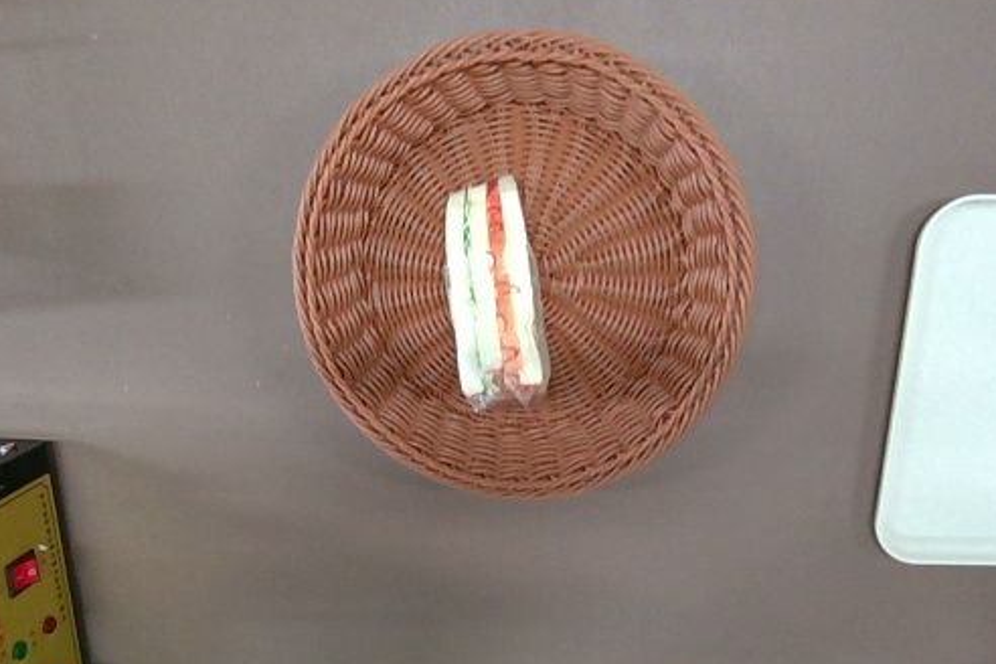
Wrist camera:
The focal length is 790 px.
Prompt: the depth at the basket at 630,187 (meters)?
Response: Depth: 0.516 meters.

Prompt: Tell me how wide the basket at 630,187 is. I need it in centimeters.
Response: Maybe 29.0 centimeters.

